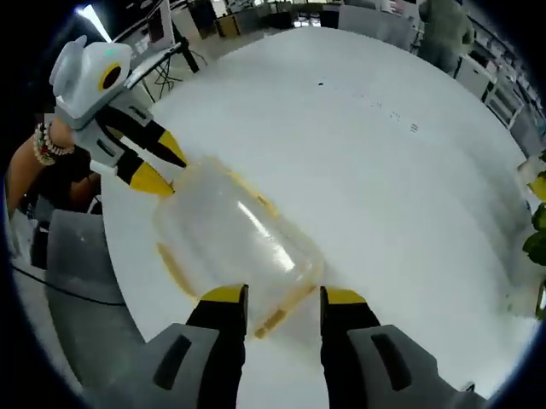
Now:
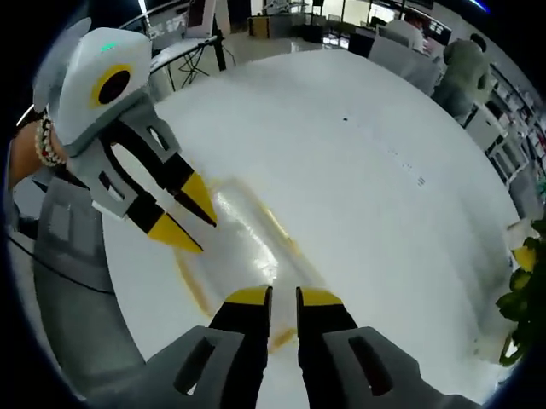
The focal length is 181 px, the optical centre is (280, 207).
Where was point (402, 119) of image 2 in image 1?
[383, 76]
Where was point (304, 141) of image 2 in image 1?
[282, 113]
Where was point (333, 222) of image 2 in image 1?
[324, 185]
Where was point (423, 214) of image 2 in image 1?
[424, 163]
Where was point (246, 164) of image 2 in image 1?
[228, 147]
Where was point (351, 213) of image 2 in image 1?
[342, 173]
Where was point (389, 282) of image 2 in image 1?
[399, 242]
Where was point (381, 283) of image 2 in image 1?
[390, 244]
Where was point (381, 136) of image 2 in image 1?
[363, 94]
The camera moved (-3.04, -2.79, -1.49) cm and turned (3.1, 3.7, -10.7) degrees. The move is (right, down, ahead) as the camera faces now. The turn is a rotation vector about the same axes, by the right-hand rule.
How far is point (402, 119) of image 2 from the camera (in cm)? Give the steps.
Same point in image 1: (383, 76)
Lens distortion: too large to triangulate
Depth ≈ 37.2 cm
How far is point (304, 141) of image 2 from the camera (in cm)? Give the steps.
Same point in image 1: (282, 113)
Lens distortion: too large to triangulate
Depth ≈ 31.9 cm
